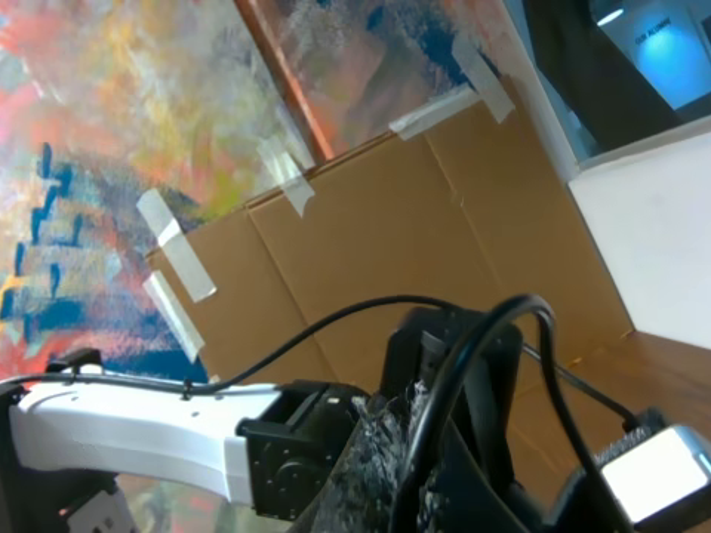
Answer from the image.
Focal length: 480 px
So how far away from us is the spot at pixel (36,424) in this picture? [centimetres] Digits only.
32.4
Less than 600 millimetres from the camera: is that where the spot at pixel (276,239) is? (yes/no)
No.
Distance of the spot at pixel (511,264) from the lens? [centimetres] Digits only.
97.7
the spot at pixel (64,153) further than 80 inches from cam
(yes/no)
No.
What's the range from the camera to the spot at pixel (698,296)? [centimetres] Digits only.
74.4
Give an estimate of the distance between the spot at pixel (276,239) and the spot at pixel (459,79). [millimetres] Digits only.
503
